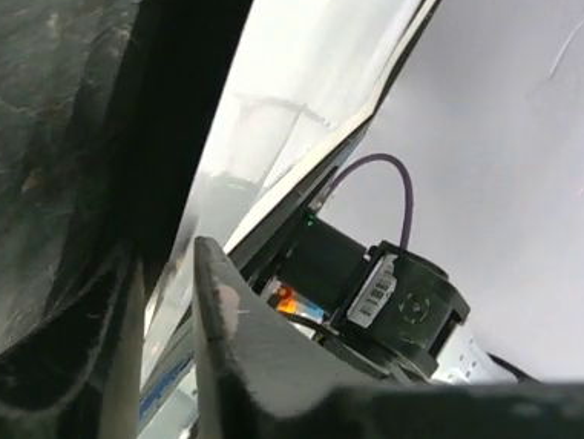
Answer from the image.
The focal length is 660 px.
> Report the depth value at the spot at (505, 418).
3.6 centimetres
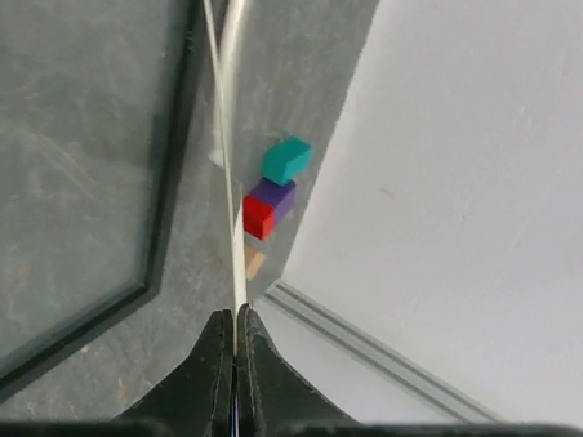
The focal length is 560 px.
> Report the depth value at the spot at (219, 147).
44.5 centimetres
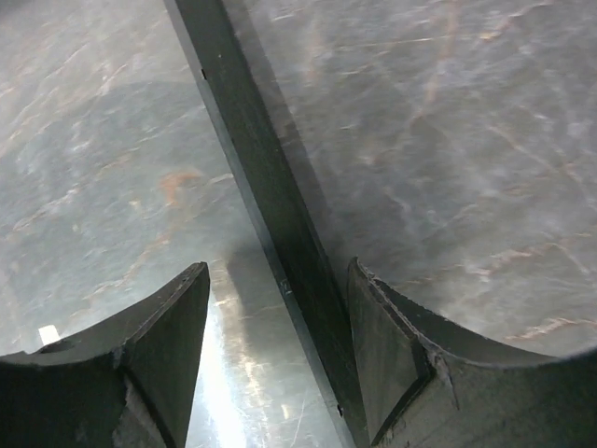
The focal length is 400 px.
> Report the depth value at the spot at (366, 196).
15.4 centimetres
